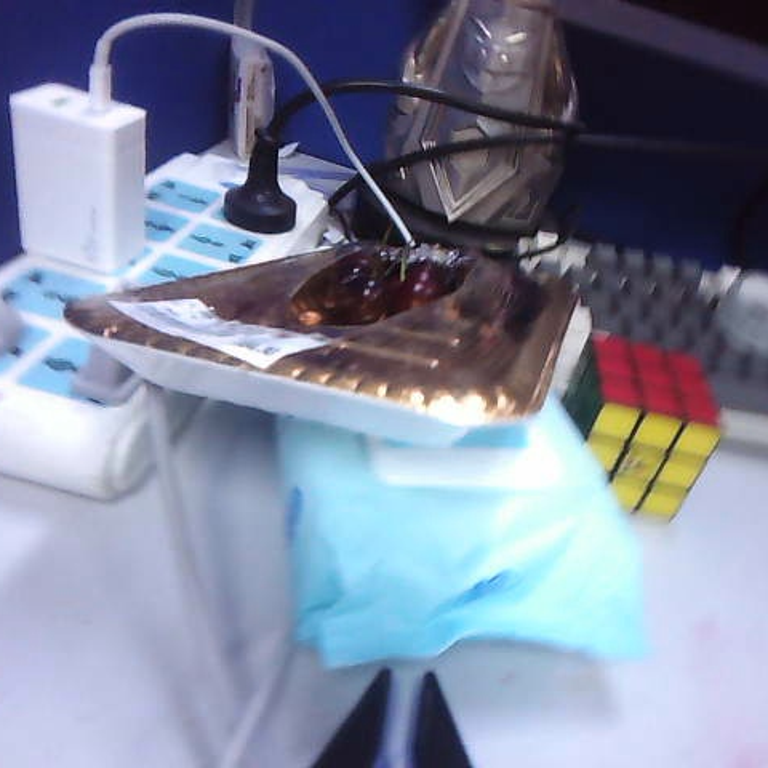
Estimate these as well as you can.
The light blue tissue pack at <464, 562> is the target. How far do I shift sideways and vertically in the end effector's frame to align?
4 millimetres right, 81 millimetres down

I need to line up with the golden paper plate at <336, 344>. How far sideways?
34 millimetres left

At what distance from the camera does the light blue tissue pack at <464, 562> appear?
230 millimetres

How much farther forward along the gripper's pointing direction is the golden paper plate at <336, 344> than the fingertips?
129 millimetres

